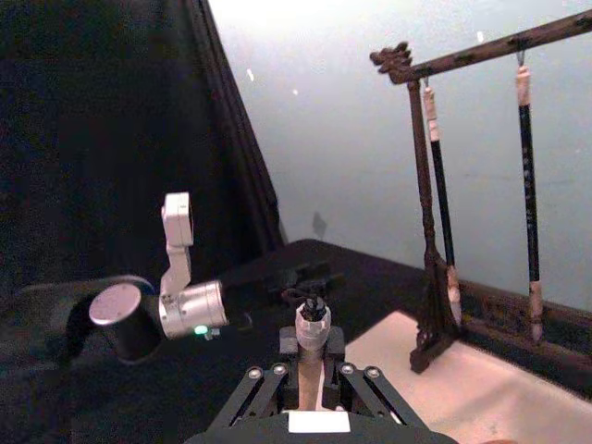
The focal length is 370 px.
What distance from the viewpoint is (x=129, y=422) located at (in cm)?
48.9

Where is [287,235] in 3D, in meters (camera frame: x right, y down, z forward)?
(-0.020, 0.040, 1.119)

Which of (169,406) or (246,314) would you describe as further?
(169,406)

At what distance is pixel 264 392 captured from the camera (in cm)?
12.0

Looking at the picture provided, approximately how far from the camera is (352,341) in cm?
53.1

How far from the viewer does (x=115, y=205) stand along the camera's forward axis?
0.884 metres

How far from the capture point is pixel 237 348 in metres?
0.592

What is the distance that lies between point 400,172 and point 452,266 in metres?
0.284

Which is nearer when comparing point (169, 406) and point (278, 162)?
point (169, 406)

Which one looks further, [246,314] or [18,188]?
[18,188]

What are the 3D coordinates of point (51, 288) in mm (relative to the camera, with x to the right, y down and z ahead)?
(-301, 82, 449)

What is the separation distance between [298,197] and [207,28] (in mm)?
513

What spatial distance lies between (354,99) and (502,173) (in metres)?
0.295

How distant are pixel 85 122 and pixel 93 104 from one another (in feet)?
0.157

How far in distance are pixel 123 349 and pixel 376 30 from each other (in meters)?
0.572

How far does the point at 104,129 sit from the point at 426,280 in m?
0.794

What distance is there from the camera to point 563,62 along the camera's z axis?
0.384m

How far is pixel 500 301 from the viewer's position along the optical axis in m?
0.369

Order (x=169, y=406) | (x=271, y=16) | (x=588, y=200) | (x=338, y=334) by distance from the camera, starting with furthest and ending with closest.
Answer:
(x=271, y=16) → (x=169, y=406) → (x=588, y=200) → (x=338, y=334)

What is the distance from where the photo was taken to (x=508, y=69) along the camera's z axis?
17.05 inches

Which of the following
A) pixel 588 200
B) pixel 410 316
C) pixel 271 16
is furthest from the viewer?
pixel 271 16

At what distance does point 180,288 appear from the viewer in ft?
1.349

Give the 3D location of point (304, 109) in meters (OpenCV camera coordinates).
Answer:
(0.024, -0.248, 0.801)
